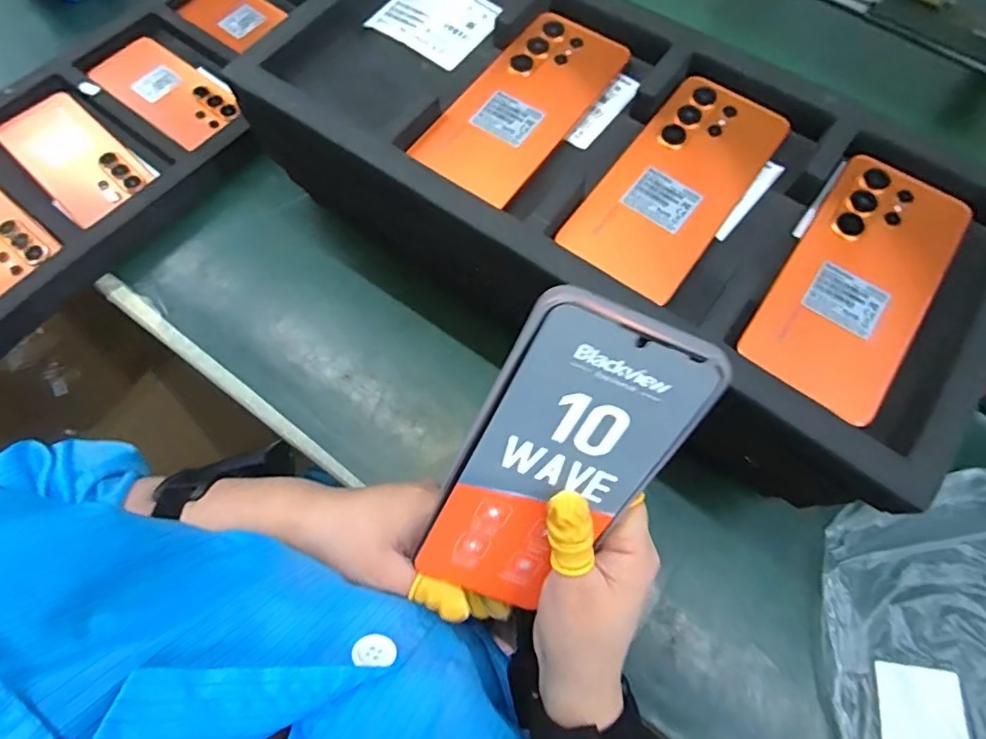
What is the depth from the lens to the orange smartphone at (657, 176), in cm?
33.0
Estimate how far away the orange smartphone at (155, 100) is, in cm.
53.6
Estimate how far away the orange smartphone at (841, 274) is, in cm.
30.3
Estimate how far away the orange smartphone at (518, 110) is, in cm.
36.1
